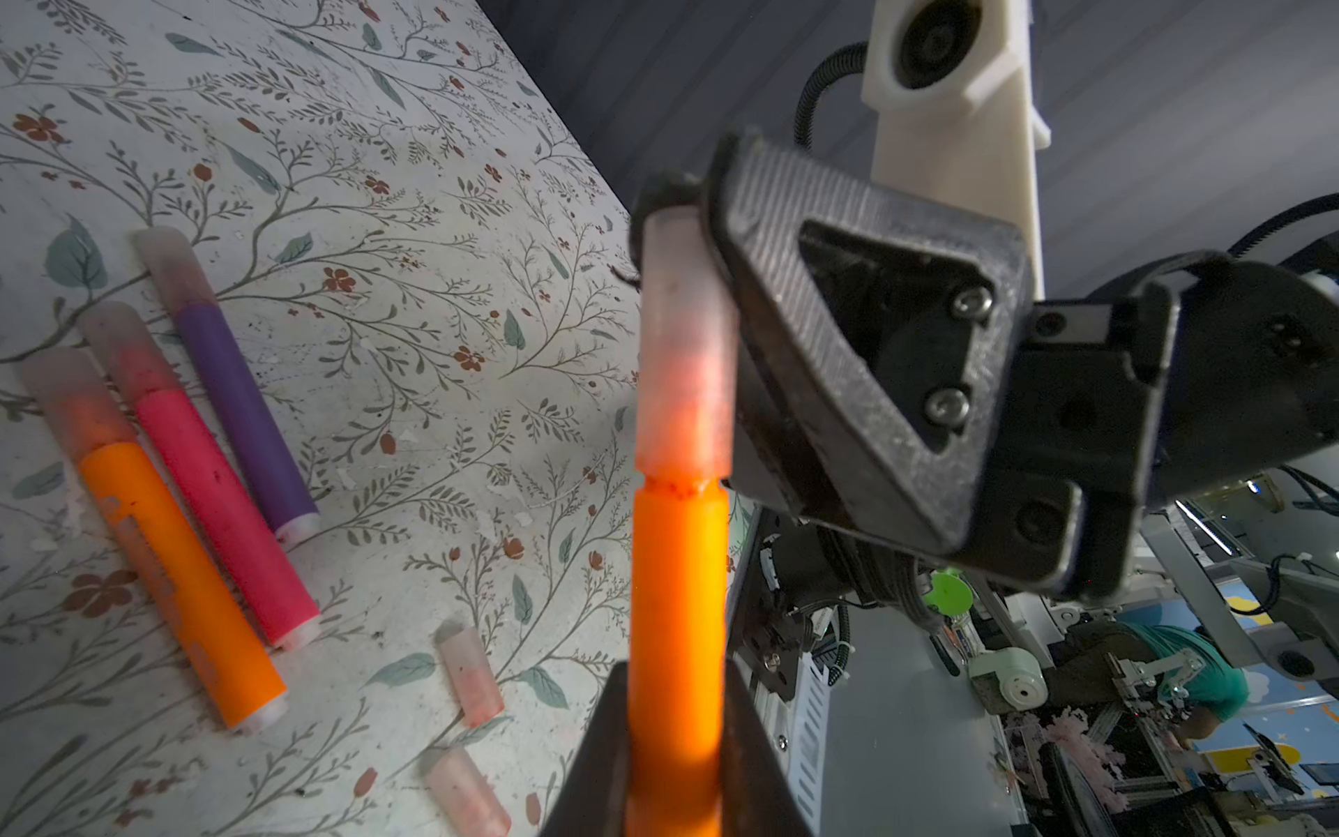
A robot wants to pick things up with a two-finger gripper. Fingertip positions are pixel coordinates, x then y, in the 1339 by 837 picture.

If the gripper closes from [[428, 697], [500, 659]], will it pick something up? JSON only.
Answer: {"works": true}

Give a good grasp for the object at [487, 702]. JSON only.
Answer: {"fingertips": [[428, 700], [501, 660]]}

